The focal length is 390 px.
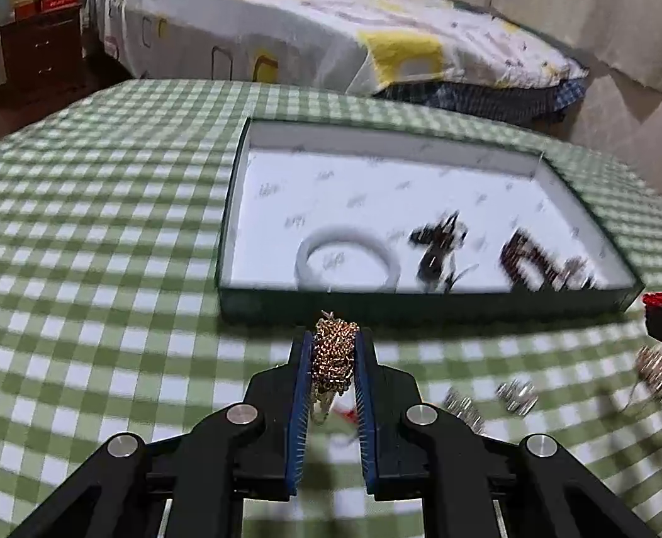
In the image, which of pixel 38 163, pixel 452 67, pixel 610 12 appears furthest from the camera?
pixel 610 12

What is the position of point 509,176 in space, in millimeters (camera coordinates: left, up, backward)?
(-203, 103, -399)

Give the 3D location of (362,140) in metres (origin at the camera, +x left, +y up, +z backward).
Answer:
(-0.031, 0.125, -0.365)

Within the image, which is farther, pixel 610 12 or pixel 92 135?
pixel 610 12

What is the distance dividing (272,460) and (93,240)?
0.248 m

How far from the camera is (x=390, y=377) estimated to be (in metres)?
0.092

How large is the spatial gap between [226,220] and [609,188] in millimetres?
534

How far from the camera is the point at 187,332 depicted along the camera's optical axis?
0.210m

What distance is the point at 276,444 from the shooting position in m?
0.071

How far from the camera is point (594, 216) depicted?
0.313 m

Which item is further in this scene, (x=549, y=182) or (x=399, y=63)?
(x=399, y=63)

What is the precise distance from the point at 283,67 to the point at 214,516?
74.3 cm

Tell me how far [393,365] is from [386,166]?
0.720ft

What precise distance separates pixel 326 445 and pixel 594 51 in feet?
6.115

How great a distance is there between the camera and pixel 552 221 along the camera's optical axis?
1.155ft

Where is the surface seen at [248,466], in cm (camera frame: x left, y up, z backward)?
(1.5, -3.7, -6.5)

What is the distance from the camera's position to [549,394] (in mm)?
210

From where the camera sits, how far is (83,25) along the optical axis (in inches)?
61.96

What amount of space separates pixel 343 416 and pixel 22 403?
0.178 m

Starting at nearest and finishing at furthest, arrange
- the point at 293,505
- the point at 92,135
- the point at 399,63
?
the point at 293,505 < the point at 92,135 < the point at 399,63

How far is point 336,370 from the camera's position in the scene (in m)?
0.123

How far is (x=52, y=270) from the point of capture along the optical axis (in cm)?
21.9

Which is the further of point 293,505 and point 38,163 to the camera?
point 38,163
